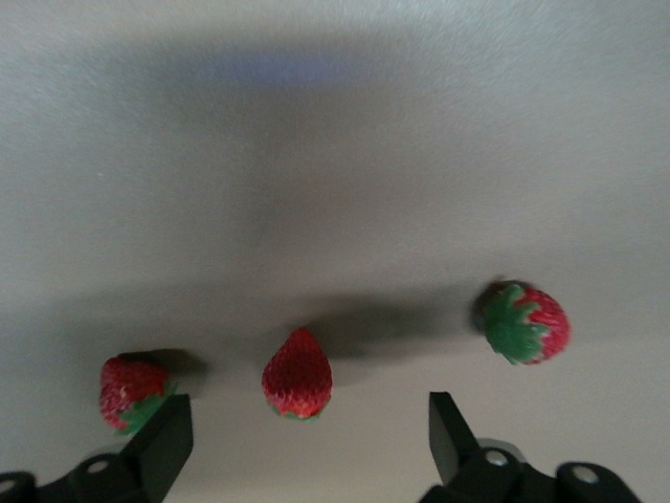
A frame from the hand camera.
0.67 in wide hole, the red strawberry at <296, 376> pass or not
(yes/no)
No.
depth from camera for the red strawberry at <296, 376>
17.4 cm.
